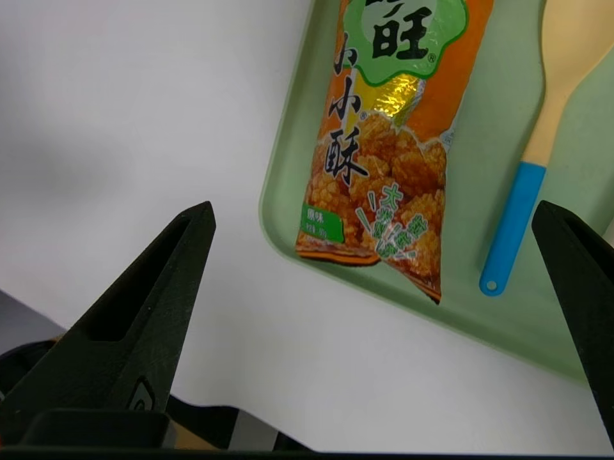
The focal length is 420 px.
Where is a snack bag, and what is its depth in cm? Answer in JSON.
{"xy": [382, 159], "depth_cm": 21.1}
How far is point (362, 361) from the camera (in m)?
0.291
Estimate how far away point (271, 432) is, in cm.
36.2
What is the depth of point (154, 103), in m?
0.327
